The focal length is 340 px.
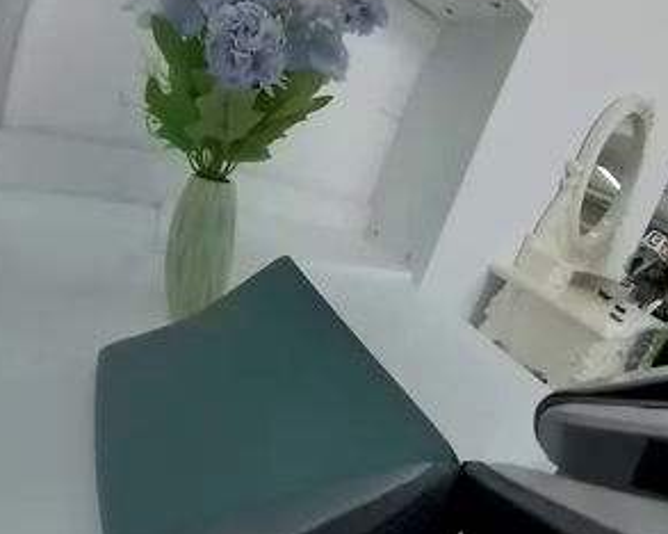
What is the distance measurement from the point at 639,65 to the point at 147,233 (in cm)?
163.8

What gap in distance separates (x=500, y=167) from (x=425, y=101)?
1.196 feet

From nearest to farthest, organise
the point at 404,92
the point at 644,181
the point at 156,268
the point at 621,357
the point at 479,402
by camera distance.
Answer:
the point at 479,402 < the point at 156,268 < the point at 404,92 < the point at 621,357 < the point at 644,181

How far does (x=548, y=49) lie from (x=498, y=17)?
40.1 cm

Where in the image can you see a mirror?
(609,201)

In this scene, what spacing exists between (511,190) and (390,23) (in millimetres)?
595

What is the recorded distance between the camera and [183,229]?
289 millimetres

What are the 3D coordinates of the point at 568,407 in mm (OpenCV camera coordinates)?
(81, 51, 97)

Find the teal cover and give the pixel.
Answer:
[263,411]

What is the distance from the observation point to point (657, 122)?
1.058 m

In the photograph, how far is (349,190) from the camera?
74.8 centimetres

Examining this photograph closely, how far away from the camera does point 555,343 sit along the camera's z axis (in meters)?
0.839

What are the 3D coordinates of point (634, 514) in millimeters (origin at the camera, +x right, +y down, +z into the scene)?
(56, 51, 41)

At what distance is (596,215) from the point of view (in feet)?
4.111

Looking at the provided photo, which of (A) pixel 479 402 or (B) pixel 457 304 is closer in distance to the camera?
(A) pixel 479 402

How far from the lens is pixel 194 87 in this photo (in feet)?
0.696

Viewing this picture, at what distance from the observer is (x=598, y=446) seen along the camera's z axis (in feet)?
0.266

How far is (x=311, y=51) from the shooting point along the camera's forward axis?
203 mm

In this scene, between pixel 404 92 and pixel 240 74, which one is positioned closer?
pixel 240 74
